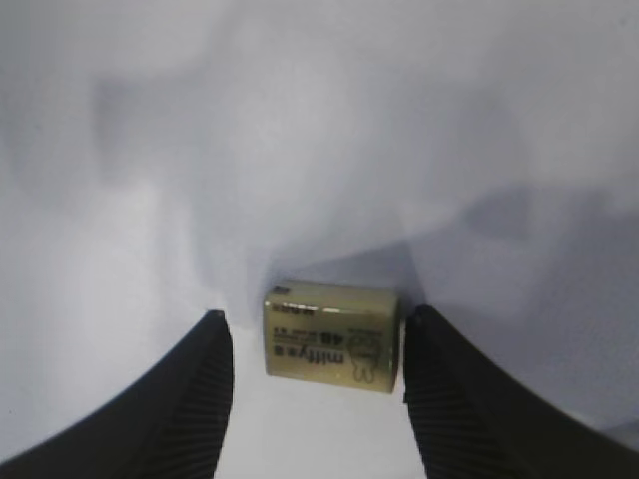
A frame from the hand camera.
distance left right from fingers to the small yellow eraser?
right 0.003 metres
